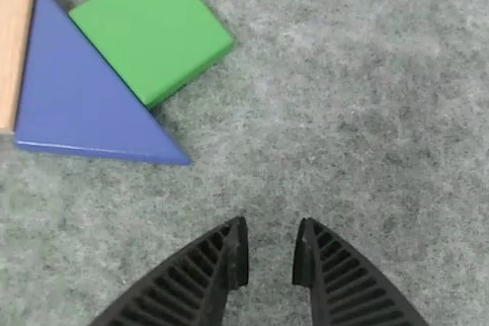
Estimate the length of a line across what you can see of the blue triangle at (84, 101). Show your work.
Physical span ≈ 3.2 cm
Edges: (27, 150), (116, 74)
Span in the image = √((116 - 27)² + (150 - 74)²) = 117 px
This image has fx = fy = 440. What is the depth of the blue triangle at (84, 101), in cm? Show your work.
Depth = focal length × physical span / span in the image = 440 × 3.2 / 117 = 12.0 cm
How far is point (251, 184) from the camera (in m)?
0.15
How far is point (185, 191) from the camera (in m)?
0.14
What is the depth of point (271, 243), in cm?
14.7
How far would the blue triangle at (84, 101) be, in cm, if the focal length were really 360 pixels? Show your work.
Depth = focal length × physical span / span in the image = 360 × 3.2 / 117 = 9.8 cm
